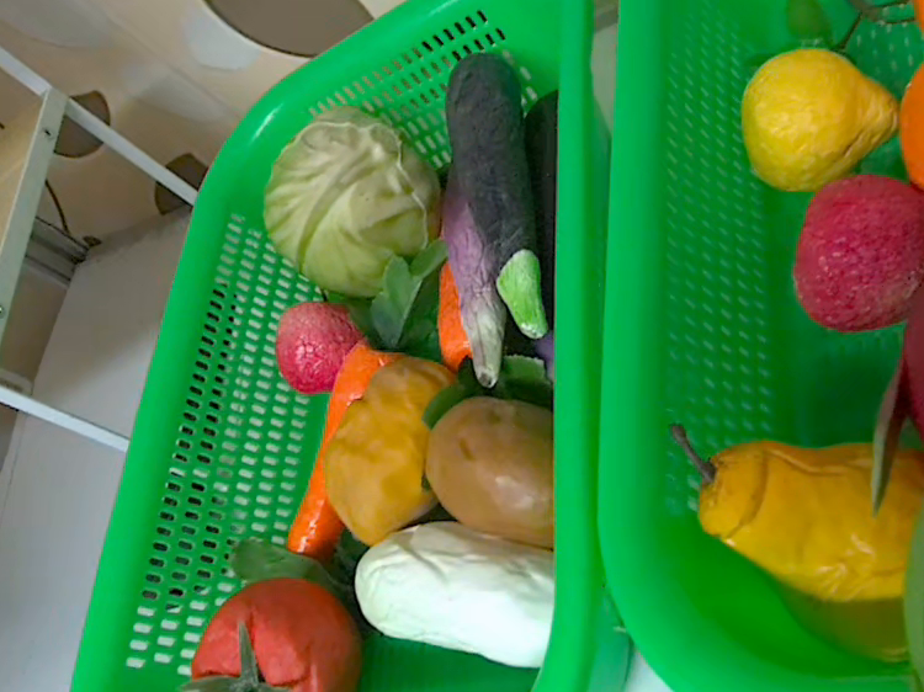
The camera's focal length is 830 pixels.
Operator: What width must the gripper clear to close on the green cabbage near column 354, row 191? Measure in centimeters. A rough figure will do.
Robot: Looks like 8 cm.
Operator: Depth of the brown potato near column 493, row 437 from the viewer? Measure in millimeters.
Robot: About 338 mm from the camera.
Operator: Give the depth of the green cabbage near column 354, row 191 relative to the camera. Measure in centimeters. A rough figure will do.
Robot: The camera is 43 cm from the green cabbage near column 354, row 191.
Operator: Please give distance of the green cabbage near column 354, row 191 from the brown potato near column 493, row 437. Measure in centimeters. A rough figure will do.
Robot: It comes to 16 cm.
